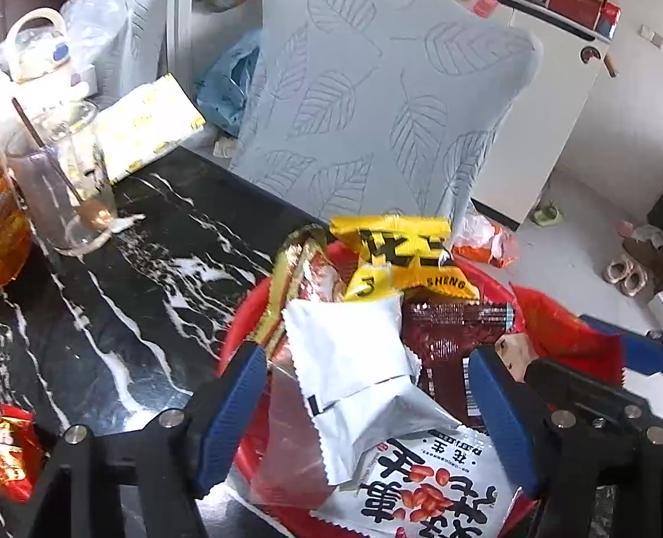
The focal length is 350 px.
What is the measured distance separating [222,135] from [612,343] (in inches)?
68.58

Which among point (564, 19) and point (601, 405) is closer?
point (601, 405)

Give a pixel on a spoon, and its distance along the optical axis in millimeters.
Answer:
(95, 214), 241 millimeters

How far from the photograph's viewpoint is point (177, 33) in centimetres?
142.9

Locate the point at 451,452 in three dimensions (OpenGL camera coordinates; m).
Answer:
(0.047, -0.076, -0.125)

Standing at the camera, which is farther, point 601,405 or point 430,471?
point 430,471

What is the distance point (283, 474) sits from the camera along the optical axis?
117mm

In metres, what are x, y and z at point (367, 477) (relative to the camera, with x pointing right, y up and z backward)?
(0.012, -0.077, -0.113)

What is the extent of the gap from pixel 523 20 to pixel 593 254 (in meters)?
1.256

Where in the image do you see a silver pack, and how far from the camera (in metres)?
(360,373), 0.117 metres

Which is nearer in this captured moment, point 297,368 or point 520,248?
point 297,368

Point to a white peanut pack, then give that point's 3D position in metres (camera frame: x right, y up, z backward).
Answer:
(424,499), at (0.031, -0.083, -0.104)

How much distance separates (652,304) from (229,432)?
2058 millimetres

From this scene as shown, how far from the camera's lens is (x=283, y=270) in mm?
172

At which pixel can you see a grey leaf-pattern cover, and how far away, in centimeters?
(383,97), 45.7 centimeters

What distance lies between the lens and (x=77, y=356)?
0.195 m

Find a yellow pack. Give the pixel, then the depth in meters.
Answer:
(401,258), 0.165 meters

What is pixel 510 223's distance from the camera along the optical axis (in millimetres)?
1518

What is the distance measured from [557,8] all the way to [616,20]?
280mm

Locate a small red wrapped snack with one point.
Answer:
(12,448)

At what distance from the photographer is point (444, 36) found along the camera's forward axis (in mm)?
399

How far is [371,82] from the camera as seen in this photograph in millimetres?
457

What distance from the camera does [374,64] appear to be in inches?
17.64
